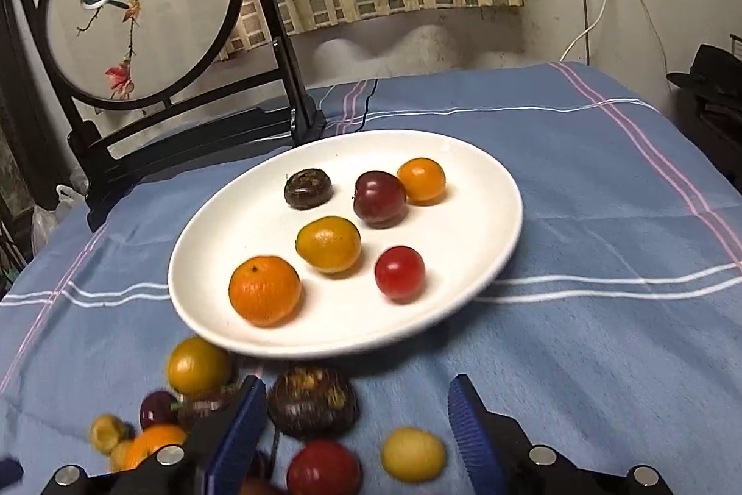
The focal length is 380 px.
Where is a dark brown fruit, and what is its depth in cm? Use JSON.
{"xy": [309, 188], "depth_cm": 30.8}
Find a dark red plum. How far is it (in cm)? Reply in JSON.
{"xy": [379, 197], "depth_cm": 25.8}
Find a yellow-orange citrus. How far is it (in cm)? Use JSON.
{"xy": [329, 244], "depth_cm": 23.4}
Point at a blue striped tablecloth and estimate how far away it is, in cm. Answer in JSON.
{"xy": [630, 360], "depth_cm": 15.8}
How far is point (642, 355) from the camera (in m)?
0.16
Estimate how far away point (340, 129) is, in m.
0.45
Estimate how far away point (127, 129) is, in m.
0.42
